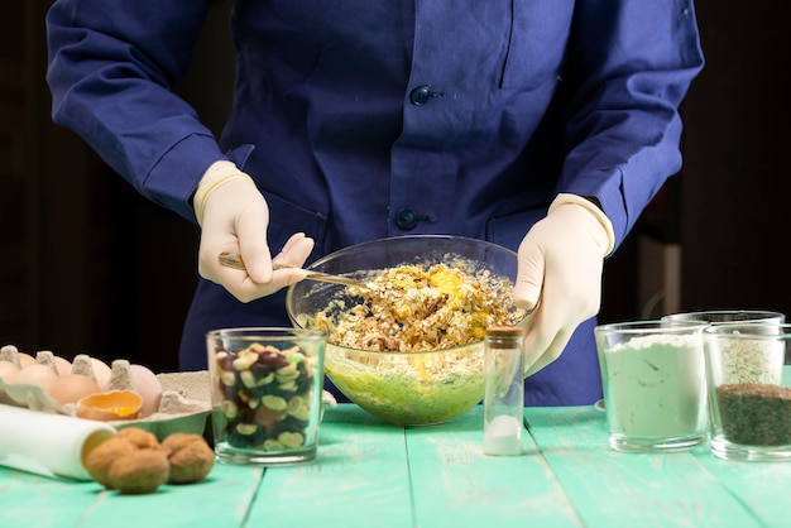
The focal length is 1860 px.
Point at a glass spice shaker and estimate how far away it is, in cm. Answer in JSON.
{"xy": [503, 390], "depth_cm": 148.4}
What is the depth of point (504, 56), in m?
1.821
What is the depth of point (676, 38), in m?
1.915
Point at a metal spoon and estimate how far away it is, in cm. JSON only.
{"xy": [311, 274], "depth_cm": 164.6}
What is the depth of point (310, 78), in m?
1.850
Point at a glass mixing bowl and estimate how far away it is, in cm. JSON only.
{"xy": [404, 369], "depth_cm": 155.6}
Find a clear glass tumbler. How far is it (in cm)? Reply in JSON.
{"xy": [265, 394], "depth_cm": 140.0}
